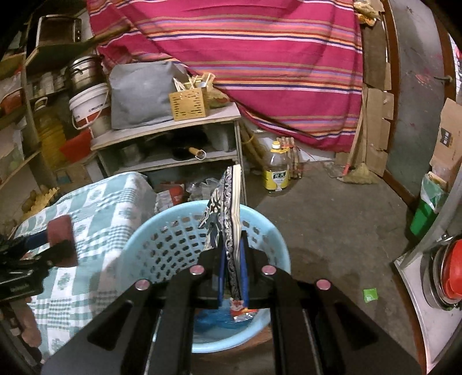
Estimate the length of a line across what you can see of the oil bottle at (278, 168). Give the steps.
True span ≈ 14.6 cm
Opposite edges: (264, 168), (288, 168)
Span in pixels = 288 - 264 = 24 px
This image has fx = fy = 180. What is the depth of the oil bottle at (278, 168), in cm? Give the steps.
Distance = focal length × true span / span in pixels = 180 × 14.6 / 24 = 109.5 cm
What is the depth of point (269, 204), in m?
1.050
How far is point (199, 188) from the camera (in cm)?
97.5
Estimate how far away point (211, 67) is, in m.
0.825
